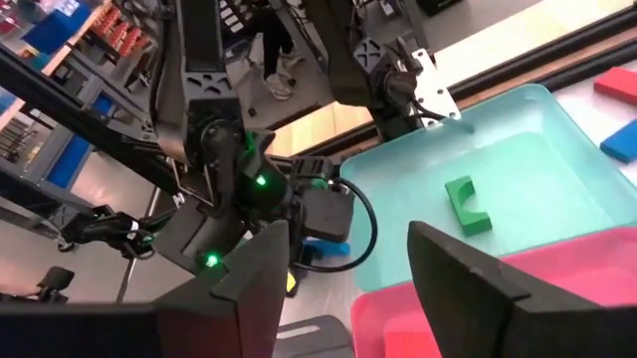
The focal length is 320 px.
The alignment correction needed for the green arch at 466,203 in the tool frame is 169 mm right and 111 mm down.
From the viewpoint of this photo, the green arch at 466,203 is 395 mm away.
